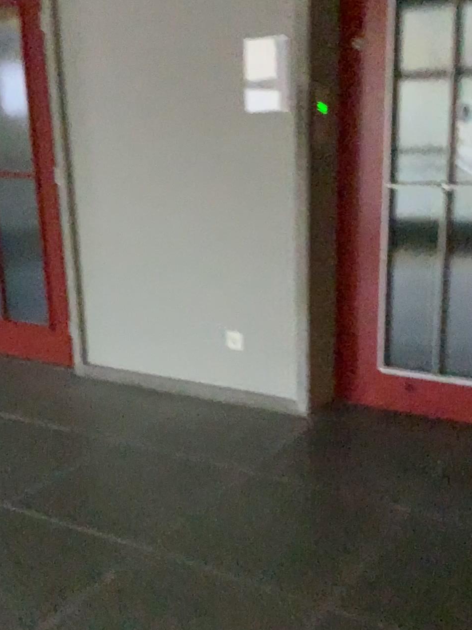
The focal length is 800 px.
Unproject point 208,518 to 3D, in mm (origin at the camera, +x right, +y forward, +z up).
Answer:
(-100, 2885, -741)

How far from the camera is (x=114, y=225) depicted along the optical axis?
4211 millimetres

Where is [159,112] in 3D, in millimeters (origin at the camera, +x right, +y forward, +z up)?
(-372, 3913, 983)

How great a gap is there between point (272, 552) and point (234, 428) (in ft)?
3.64

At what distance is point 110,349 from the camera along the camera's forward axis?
442 centimetres

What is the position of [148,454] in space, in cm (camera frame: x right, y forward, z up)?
(-38, 345, -61)

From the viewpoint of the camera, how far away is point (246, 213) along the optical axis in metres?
3.78

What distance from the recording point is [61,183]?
14.1 feet

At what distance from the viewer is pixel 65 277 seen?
14.6 ft

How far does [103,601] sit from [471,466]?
1.64m

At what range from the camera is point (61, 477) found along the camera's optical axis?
325 centimetres

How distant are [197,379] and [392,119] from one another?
1.60m

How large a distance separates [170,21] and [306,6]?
71 cm

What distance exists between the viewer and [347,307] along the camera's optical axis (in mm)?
3856

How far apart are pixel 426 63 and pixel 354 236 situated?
808mm

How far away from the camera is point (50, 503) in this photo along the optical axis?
3.03 meters

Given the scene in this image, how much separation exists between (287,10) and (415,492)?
2.07m

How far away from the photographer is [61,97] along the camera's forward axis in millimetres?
4194
